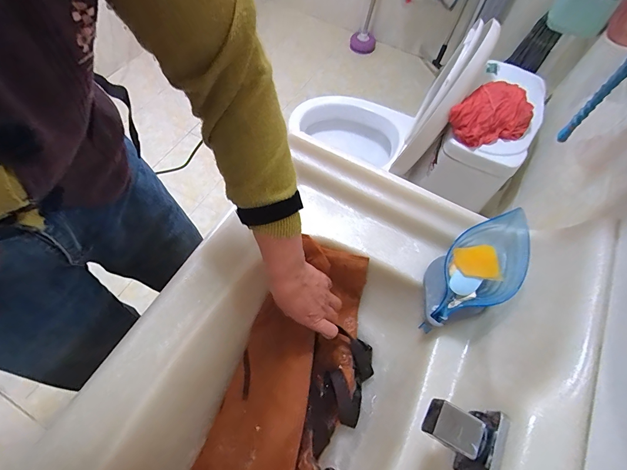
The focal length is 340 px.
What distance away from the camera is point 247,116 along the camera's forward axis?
31.1 cm

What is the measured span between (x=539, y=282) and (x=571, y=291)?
0.142 ft

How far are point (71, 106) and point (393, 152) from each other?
3.658ft

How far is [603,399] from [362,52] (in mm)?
2109

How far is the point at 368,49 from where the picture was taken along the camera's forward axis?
205.5 centimetres

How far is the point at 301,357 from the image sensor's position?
1.662 feet

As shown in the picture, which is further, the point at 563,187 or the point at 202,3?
the point at 563,187

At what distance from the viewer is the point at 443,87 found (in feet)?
2.62

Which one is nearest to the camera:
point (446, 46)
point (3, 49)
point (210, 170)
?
point (3, 49)

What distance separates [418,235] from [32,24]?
1.545 feet

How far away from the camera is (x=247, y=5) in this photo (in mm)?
262

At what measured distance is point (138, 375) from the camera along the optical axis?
1.280 ft

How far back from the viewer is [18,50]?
0.647 ft

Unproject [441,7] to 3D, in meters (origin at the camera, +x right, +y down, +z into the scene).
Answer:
(0.659, -1.172, 1.729)

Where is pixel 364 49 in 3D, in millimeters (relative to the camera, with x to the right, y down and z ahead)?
(306, -1124, 2035)

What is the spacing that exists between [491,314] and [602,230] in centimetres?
15.6

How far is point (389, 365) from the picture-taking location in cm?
52.7

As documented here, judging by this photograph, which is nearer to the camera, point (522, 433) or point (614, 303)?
point (522, 433)

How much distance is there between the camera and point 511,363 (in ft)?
1.20

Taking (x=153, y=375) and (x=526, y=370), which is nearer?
(x=526, y=370)

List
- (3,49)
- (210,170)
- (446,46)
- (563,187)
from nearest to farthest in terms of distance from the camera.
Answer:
(3,49), (563,187), (210,170), (446,46)

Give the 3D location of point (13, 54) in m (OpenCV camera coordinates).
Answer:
(-0.176, -0.106, 0.197)
